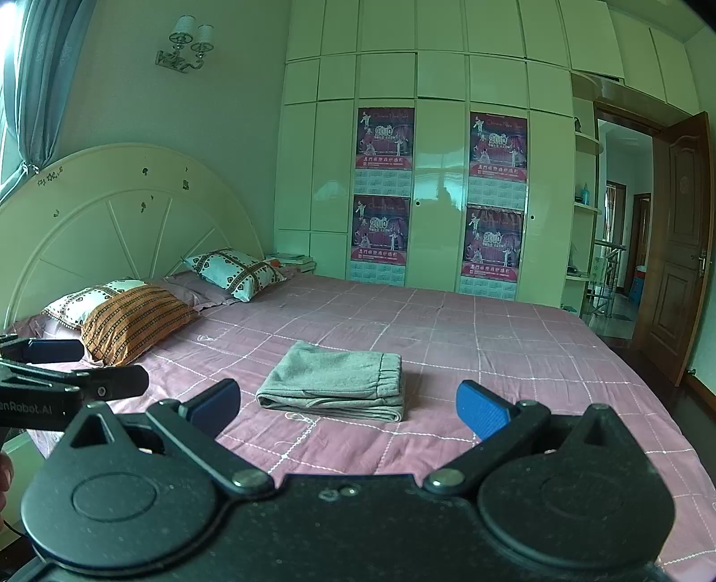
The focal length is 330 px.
does the cream headboard near (125, 237) exceed 0.8 meters in distance from the camera yep
